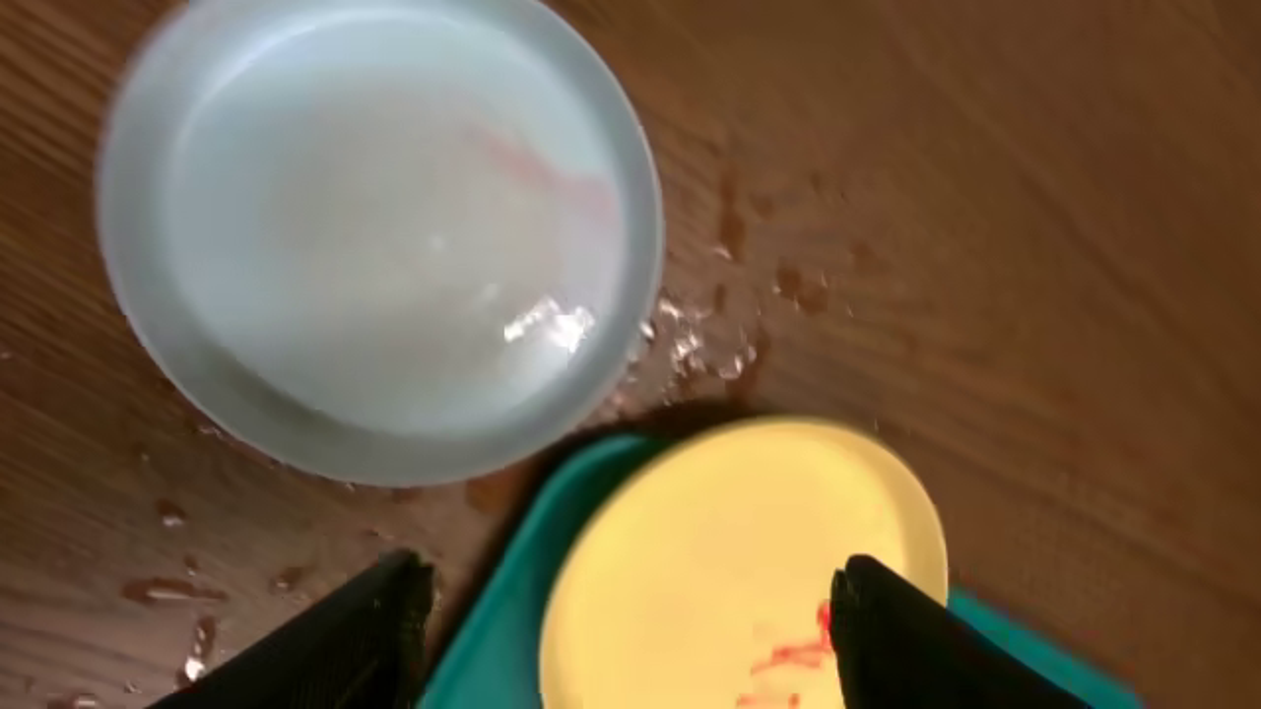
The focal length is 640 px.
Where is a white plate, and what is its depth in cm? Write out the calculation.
Position in the image: (379, 193)
Edge pixels: (103, 242), (661, 242)
Size in pixels = 661 - 103 = 558 px
Real size ≈ 18.9 cm
Distance = focal length * real size / size in pixels = 640 * 18.9 / 558 = 21.7 cm
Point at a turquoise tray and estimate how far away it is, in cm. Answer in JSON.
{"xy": [487, 668], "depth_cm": 26.1}
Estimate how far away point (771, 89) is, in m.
0.282
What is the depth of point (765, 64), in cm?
28.0
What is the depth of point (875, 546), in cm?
29.6
